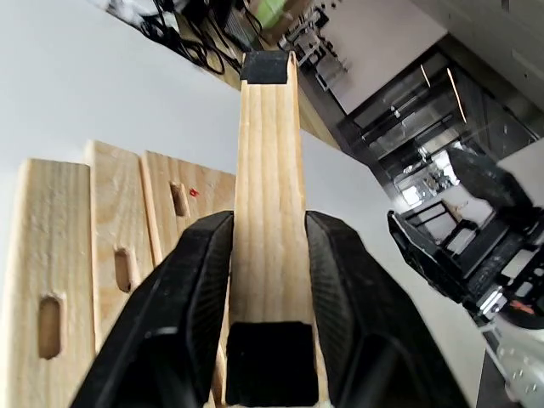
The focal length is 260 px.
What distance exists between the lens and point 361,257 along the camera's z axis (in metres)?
0.067

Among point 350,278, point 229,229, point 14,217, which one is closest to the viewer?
point 350,278

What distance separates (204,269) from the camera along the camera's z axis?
6.4cm

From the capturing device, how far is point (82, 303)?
0.461 feet

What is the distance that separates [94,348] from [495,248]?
25.8cm

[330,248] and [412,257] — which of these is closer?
[330,248]

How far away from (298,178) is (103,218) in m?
0.139

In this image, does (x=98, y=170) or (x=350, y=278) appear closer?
(x=350, y=278)

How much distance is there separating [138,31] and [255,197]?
434 millimetres

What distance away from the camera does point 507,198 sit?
0.180 meters

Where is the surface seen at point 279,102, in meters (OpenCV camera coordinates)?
(0.005, -0.055, 0.131)

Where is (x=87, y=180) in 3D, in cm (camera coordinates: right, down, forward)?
(-12.8, -2.1, 18.2)

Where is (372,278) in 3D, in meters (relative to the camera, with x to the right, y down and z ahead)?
(0.024, 0.016, 0.061)

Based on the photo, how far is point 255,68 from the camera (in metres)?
0.142

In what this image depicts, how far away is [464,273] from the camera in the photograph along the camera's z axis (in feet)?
0.600

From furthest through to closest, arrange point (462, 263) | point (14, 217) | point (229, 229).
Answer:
1. point (462, 263)
2. point (14, 217)
3. point (229, 229)

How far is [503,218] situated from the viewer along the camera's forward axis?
0.188 m

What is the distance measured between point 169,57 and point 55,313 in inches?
16.28

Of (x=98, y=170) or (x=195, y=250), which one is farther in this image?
(x=98, y=170)

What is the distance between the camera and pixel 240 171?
114mm

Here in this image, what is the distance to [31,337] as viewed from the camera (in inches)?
4.71

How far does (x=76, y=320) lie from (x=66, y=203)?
0.242ft

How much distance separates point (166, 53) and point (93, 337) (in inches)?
16.79
